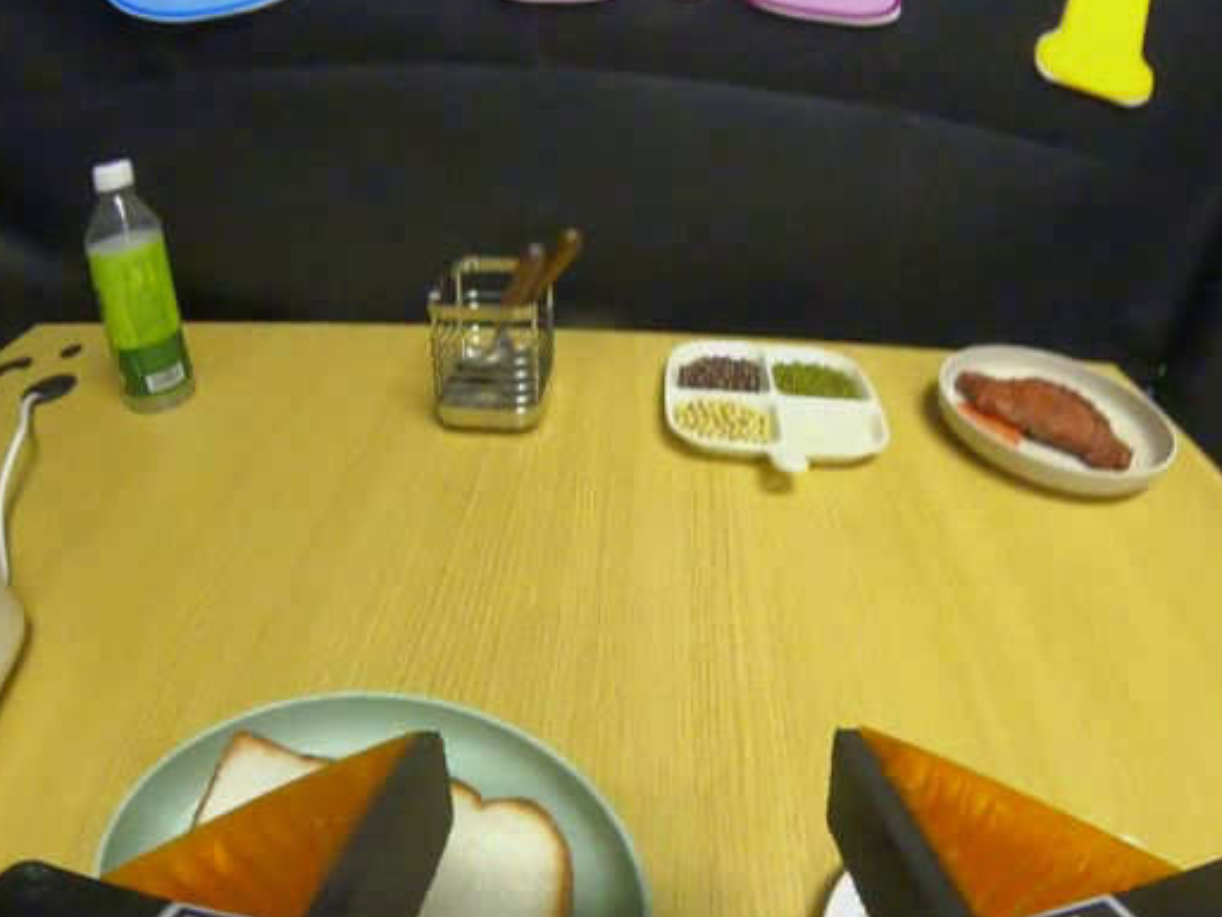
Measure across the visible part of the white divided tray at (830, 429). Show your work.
Actual span: about 15.9 cm
Edge pixels: (664, 393), (882, 411)
Span in the image = sqrt((882 - 664)^2 + (411 - 393)^2) = 219 px
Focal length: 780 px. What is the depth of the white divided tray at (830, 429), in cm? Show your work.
Distance = focal length * actual span / span in the image = 780 * 15.9 / 219 = 56.6 cm
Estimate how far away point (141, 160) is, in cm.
58.7
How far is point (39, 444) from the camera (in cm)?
46.7
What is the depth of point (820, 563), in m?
0.42
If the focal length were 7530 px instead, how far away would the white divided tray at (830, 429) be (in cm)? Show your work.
Distance = focal length * actual span / span in the image = 7530 * 15.9 / 219 = 546.7 cm
